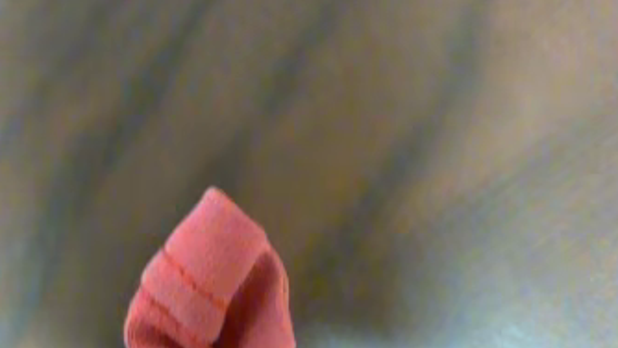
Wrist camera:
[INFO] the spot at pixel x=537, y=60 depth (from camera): 10.4 centimeters
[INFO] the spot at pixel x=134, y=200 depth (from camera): 10.5 centimeters
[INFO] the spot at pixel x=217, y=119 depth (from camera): 10.4 centimeters
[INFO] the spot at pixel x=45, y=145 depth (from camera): 10.4 centimeters
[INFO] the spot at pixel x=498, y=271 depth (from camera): 10.6 centimeters
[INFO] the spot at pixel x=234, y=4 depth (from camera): 10.3 centimeters
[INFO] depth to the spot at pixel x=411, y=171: 10.5 centimeters
